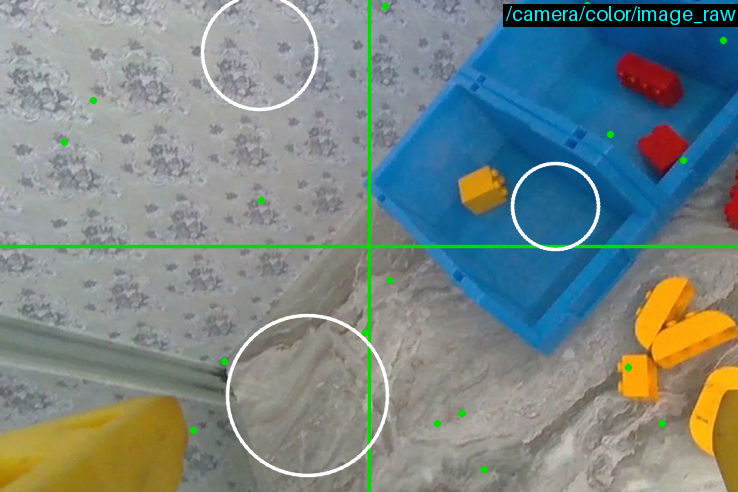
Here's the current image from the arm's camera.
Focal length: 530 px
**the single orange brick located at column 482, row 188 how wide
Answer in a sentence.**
The physical width of the single orange brick located at column 482, row 188 comes out to 5 cm.

